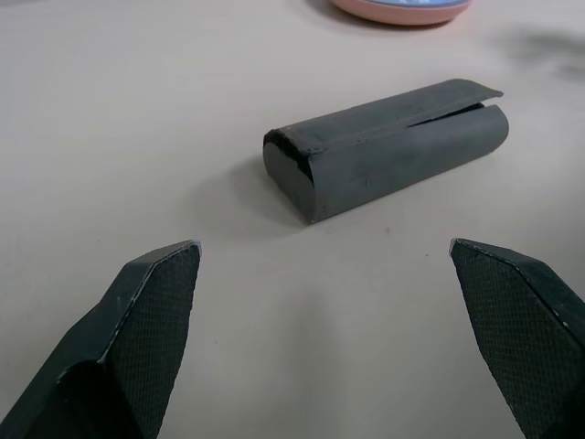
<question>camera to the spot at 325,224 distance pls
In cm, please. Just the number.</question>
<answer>20.6</answer>
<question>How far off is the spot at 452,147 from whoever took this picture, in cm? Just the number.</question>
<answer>22.4</answer>
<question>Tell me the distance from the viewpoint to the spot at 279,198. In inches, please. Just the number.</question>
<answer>8.6</answer>
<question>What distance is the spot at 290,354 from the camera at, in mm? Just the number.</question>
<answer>146</answer>
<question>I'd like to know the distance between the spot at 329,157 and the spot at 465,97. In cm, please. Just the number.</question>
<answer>11.6</answer>
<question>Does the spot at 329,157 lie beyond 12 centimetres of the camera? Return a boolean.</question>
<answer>True</answer>
